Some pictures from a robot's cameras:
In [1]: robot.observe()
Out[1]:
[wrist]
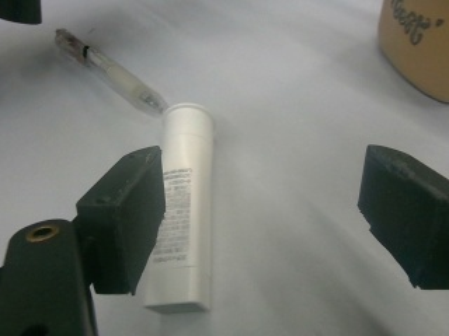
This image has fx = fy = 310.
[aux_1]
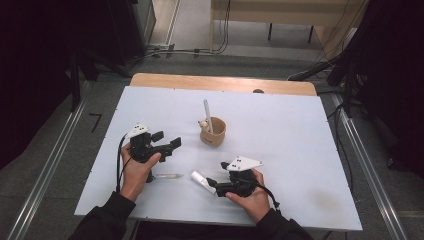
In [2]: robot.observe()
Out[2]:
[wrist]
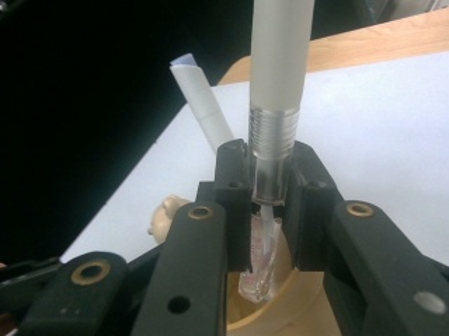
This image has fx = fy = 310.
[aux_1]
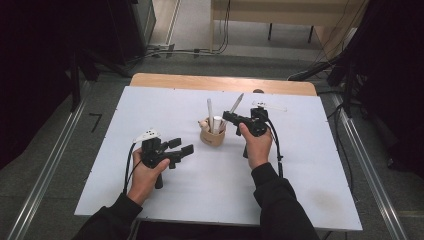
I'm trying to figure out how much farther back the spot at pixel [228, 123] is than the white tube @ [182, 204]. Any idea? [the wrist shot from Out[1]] 0.047 meters
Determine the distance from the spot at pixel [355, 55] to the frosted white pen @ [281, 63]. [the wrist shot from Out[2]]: 0.318 meters
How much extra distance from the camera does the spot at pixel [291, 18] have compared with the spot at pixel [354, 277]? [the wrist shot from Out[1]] 0.108 meters
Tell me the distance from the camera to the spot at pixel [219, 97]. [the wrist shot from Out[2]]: 0.458 meters
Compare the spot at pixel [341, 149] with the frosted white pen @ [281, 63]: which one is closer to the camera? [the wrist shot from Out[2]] the frosted white pen @ [281, 63]
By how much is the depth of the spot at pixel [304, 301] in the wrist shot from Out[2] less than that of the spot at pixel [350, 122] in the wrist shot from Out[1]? 0.032 meters
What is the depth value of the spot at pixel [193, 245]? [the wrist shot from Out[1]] 0.110 meters
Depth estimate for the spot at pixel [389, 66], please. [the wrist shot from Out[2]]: 0.268 meters
